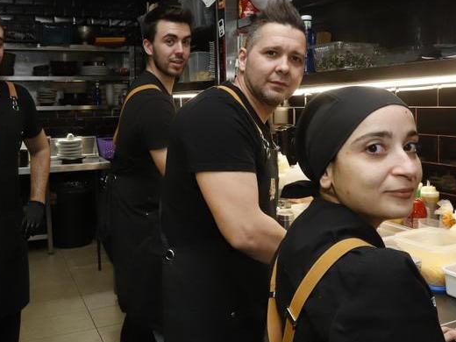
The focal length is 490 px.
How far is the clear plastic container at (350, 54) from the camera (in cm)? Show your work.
Opposite edges: (313, 57), (379, 53)
True size ≈ 31.8 cm
Size in the image = √((379 − 313)² + (57 − 53)²) = 66 px
Depth = focal length × true size ÷ size in the image = 490 × 31.8 ÷ 66 = 236.1 cm
